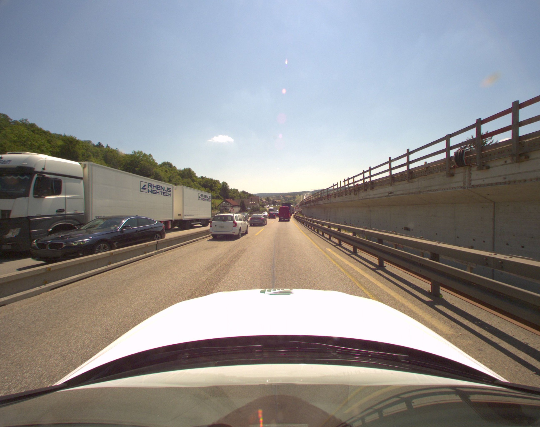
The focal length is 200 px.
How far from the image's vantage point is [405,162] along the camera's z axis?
35.2 feet

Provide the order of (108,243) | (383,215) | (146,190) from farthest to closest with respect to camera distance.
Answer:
(383,215) > (146,190) > (108,243)

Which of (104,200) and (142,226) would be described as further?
(104,200)

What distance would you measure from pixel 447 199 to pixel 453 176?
1.64 meters

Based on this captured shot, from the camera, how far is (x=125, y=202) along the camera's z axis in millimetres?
11646

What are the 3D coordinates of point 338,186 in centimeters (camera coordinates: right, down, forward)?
(740, -295, 2327)

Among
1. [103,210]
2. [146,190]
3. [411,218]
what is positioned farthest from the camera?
[146,190]

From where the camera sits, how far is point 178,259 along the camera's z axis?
672 centimetres

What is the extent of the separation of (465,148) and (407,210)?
19.7 ft

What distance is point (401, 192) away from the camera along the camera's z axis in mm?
11569

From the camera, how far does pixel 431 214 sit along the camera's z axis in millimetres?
10709

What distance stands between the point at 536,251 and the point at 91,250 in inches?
577

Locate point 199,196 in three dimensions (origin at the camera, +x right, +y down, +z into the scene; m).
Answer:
(-8.10, -1.66, 21.91)

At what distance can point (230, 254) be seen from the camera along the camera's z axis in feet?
24.2

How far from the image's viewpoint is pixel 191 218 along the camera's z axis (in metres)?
19.8

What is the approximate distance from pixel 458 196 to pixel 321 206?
27916mm

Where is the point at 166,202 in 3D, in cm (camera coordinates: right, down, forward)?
(-839, -75, 1574)

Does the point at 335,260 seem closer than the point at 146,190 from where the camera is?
Yes

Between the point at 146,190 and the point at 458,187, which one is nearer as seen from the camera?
the point at 458,187

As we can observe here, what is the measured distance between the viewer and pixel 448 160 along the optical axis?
8.09 metres

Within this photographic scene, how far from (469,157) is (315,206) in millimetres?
35277

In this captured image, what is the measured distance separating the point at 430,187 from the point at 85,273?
507 inches

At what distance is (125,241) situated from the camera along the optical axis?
761cm
